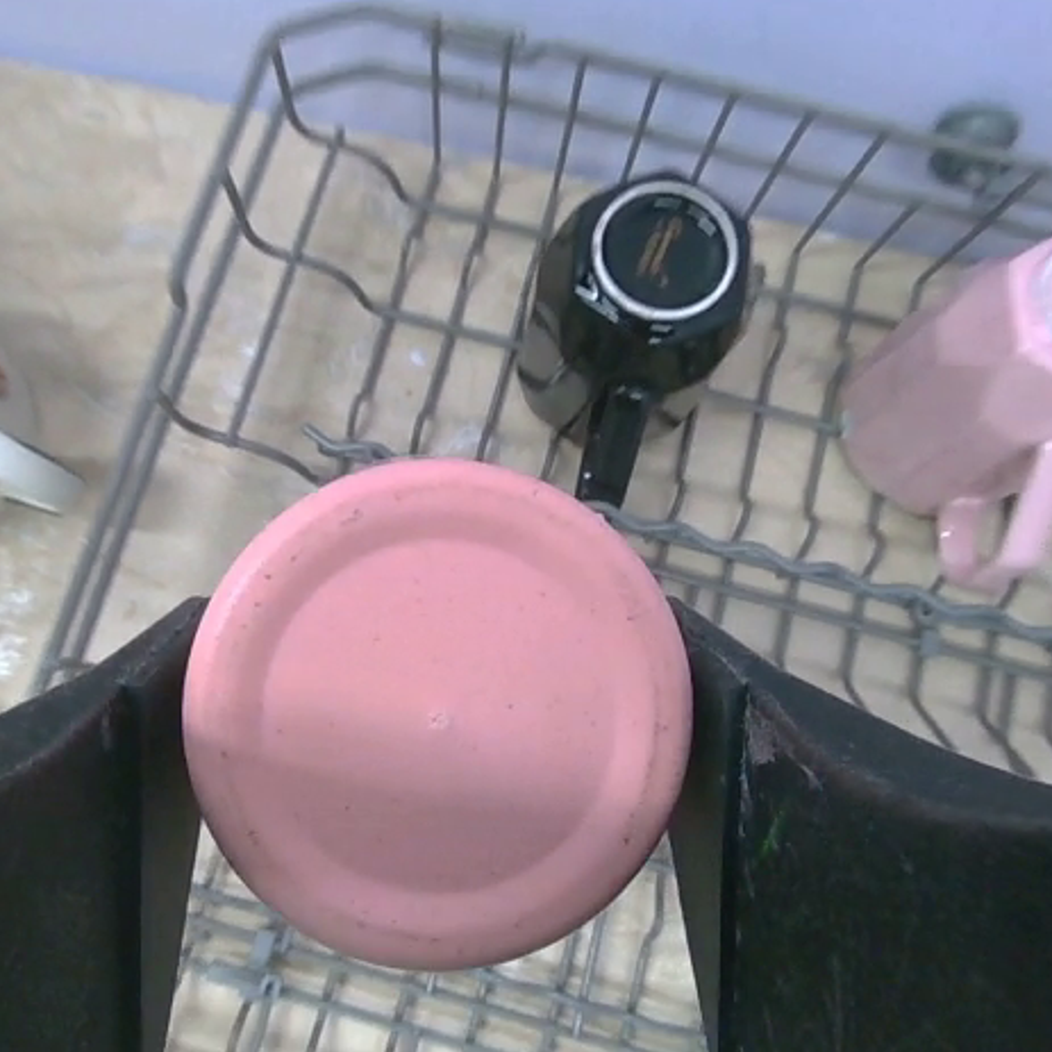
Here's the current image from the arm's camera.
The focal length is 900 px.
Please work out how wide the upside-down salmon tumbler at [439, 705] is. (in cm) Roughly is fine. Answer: The breadth of the upside-down salmon tumbler at [439, 705] is about 6 centimetres.
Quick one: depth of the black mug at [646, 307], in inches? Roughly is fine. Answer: The depth of the black mug at [646, 307] is 11 inches.
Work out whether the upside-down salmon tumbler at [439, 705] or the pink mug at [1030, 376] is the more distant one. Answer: Between the upside-down salmon tumbler at [439, 705] and the pink mug at [1030, 376], the more distant from the lens is the pink mug.
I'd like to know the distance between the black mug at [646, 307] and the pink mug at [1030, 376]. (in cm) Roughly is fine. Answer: Taking depth into account, the black mug at [646, 307] and the pink mug at [1030, 376] are 13 centimetres apart.
